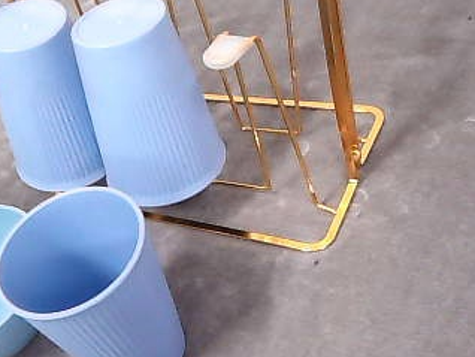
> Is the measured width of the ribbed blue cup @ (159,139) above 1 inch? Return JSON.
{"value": true}
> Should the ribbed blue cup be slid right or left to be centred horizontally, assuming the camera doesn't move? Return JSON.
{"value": "right"}
